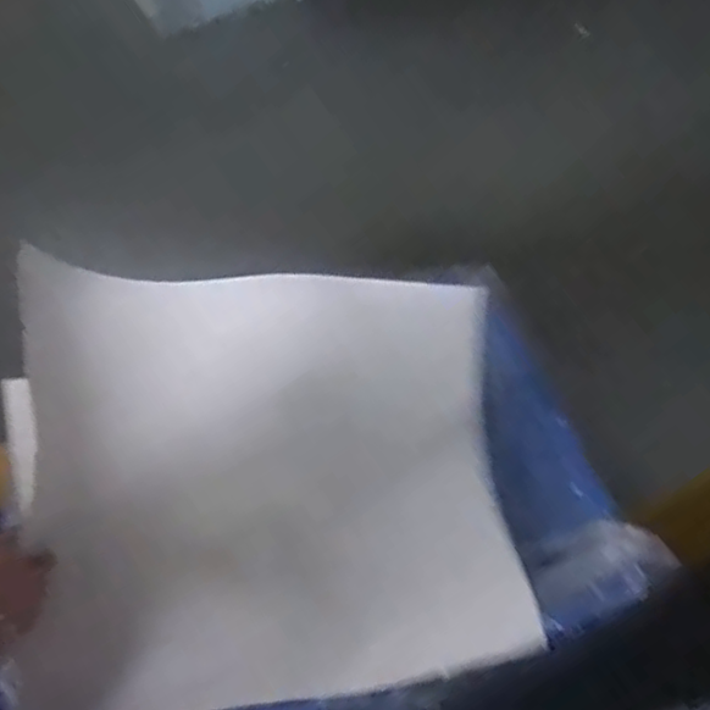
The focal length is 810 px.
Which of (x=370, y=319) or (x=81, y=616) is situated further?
(x=370, y=319)

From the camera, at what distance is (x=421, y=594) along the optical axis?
729 mm

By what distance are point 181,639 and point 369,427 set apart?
24.2cm

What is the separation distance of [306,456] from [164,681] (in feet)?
0.718

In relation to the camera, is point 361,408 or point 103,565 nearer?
point 103,565

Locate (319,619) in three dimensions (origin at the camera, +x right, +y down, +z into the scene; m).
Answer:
(-0.032, 0.232, 0.710)

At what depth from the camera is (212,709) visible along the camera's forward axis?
2.181 feet

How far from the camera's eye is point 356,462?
0.735 m

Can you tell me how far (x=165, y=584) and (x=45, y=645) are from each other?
102mm

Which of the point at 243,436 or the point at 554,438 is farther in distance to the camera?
the point at 554,438

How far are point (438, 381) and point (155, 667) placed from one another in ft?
1.151

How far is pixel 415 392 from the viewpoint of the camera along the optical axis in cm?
75.2

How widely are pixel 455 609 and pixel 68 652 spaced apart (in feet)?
1.081

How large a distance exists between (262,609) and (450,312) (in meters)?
0.329

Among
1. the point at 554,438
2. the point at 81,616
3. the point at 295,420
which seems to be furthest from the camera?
the point at 554,438

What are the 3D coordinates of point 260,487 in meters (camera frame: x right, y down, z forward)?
(-0.082, 0.116, 0.707)

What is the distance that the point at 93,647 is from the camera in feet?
2.096

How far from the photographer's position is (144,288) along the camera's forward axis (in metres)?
0.720

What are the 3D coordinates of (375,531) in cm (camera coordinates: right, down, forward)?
(1.8, 16.0, 73.5)

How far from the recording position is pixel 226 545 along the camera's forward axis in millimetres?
697

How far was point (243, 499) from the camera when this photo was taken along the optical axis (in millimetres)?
703

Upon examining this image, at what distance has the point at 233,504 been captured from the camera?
0.699 meters

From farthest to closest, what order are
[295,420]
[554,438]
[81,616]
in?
[554,438] > [295,420] > [81,616]
